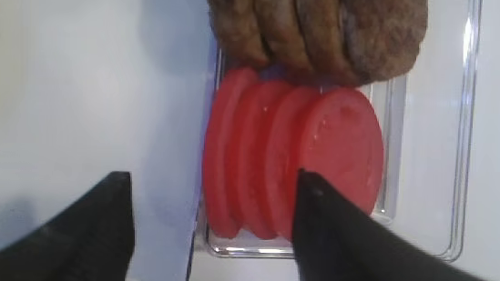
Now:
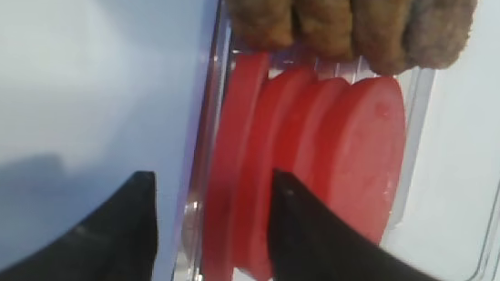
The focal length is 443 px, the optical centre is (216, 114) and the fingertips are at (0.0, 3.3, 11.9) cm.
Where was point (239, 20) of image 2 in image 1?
[222, 40]
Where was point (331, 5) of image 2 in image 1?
[283, 30]
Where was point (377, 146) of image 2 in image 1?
[350, 143]
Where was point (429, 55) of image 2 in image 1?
[364, 62]
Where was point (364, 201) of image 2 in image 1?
[344, 184]
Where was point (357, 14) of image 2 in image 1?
[305, 37]
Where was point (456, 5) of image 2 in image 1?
[371, 25]
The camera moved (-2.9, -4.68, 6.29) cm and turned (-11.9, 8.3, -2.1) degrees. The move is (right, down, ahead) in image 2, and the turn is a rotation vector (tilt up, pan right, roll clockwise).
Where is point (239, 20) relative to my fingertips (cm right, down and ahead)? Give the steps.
In image 1: (222, 40)
Lens distortion: small
With the camera's turn undone = (222, 40) rotated by (11.9, -8.3, 2.1) degrees = (160, -62)
Shift in y = -62 - 20 = -82 px
Pixels from centre = -62 - 114 = -176 px
Depth = (focal length * move down - pixels from centre * move ahead) / shift = (443 * (-4.68) - (-176) * 6.29) / (-82) = (-2073.24 - (-1107.04)) / (-82) = -966.2 / (-82) = 11.8 cm
Right of the camera = (x - centre x) * depth / focal length = (239 - 216) * 11.8 / 443 = 0.6 cm
Down from the camera = (y - centre y) * depth / focal length = (20 - 114) * 11.8 / 443 = -2.5 cm
Offset = (right, down, depth) - fingertips = (0.6, -2.5, 11.8) - (0.0, 3.3, 11.9) = (0.6, -5.8, -0.1) cm
Between the fingers? no
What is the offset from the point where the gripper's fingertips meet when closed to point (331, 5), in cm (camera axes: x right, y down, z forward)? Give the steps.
In image 1: (283, 30)
Lens distortion: small
With the camera's turn undone = (283, 30) rotated by (11.9, -8.3, 2.1) degrees = (225, -68)
Shift in x = 225 - 331 = -106 px
Pixels from centre = 225 - 216 = 9 px
Depth = (focal length * move right - pixels from centre * move ahead) / shift = (443 * (-2.9) - 9 * 6.29) / (-106) = (-1284.7 - 56.61) / (-106) = -1341.31 / (-106) = 12.7 cm
Right of the camera = (x - centre x) * depth / focal length = (331 - 216) * 12.7 / 443 = 3.3 cm
Down from the camera = (y - centre y) * depth / focal length = (5 - 114) * 12.7 / 443 = -3.1 cm
Offset = (right, down, depth) - fingertips = (3.3, -3.1, 12.7) - (0.0, 3.3, 11.9) = (3.3, -6.4, 0.8) cm
Between the fingers? no
